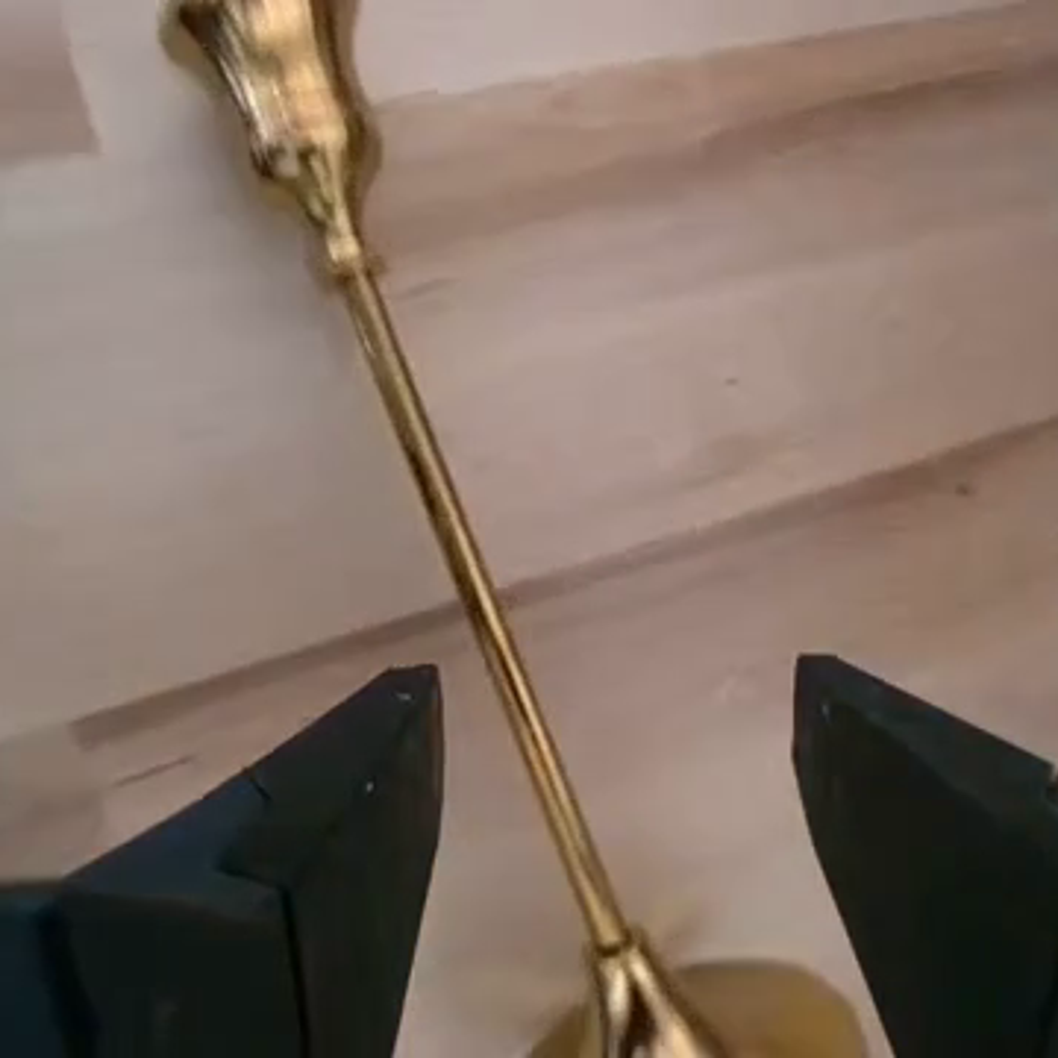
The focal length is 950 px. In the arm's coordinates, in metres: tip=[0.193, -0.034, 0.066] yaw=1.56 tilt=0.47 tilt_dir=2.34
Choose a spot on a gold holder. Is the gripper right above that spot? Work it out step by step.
Gold holder: at (724, 1009)
Going straight down, the gripper lands at: (478, 639)
Error right in the picture ~ 0.056 m
Error up in the picture ~ -0.081 m
Picture right, in the arm's axes = (cos(yaw), sin(yaw)) = (cos(1.56), sin(1.56)) = (0.011, 1.000)
Picture up, in the arm's axes = (-sin(yaw), cos(yaw)) = (-1.000, 0.011)
Move = error right * picture right + error up * picture up = 0.056 * (0.011, 1.000) + (-0.081) * (-1.000, 0.011) = (0.082, 0.055) m
Goal = tip + move = (0.193, -0.034) + (0.082, 0.055) = (0.275, 0.021) m
Distance to move = sqrt(0.082**2 + 0.055**2) = 0.099 m
Lined up (within 0.02 m)? 0.099 >= 0.02, so no
